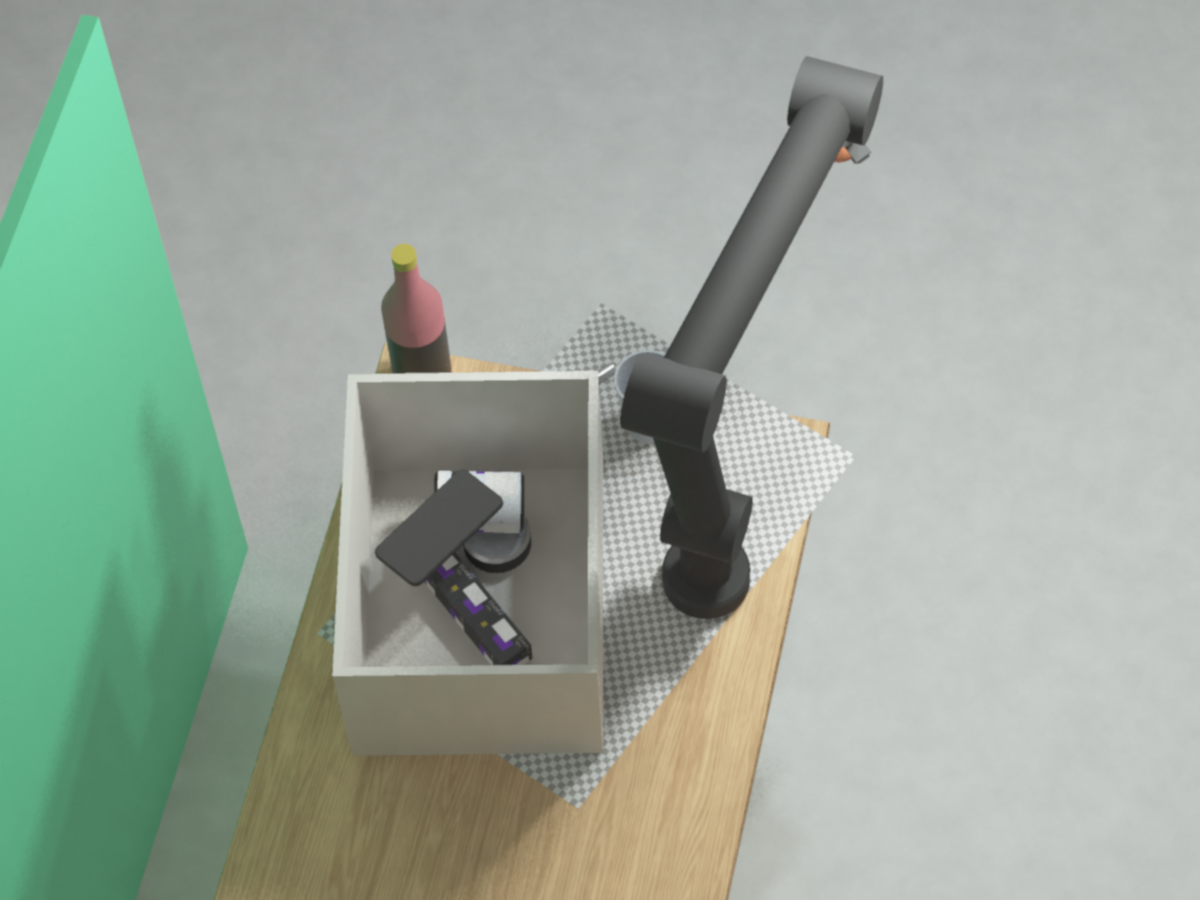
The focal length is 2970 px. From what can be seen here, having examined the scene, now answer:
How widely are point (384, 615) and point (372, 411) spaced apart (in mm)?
252

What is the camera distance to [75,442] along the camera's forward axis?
3.572 meters

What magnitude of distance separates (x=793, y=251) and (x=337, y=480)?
81.8 centimetres

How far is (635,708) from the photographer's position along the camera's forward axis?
3.575m

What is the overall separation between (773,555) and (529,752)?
39.8 centimetres

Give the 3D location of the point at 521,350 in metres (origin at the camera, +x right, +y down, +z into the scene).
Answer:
(-0.123, -0.156, 4.651)

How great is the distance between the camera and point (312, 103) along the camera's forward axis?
4903 mm

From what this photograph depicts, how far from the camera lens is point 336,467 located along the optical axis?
4.555m

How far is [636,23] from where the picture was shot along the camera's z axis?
195.49 inches

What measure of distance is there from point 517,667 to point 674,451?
14.47 inches

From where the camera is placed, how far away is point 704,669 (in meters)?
3.598

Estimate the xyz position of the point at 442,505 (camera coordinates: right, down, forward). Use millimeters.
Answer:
(-190, 67, 3577)

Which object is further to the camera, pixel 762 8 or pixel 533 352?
pixel 762 8

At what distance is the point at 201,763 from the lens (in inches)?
169.86

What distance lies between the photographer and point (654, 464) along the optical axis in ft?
12.279

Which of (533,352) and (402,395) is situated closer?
(402,395)

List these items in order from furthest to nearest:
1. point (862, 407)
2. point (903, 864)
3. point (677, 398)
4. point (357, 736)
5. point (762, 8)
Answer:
point (762, 8) → point (862, 407) → point (903, 864) → point (357, 736) → point (677, 398)
